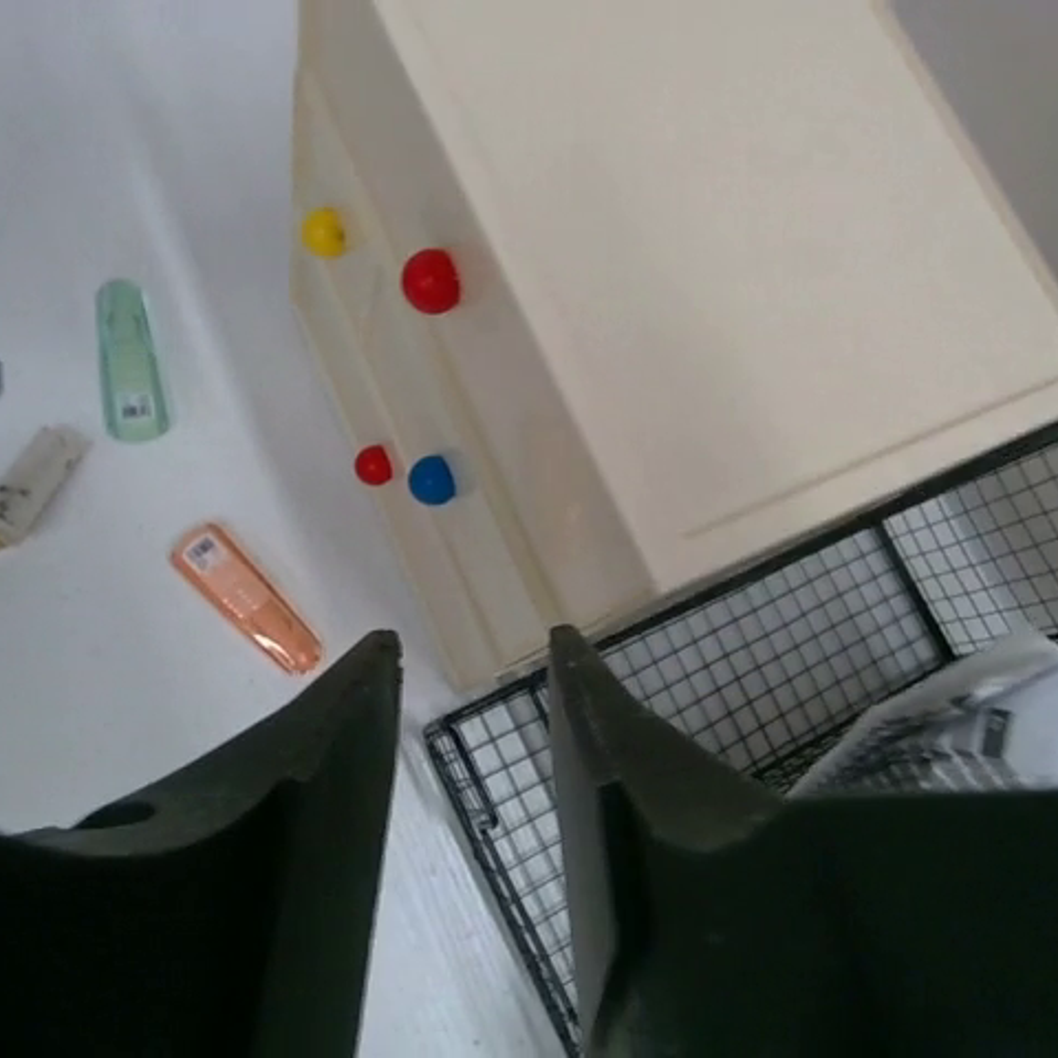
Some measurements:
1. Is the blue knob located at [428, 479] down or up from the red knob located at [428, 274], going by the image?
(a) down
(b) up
(a) down
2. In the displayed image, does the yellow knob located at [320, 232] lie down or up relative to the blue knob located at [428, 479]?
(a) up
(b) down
(a) up
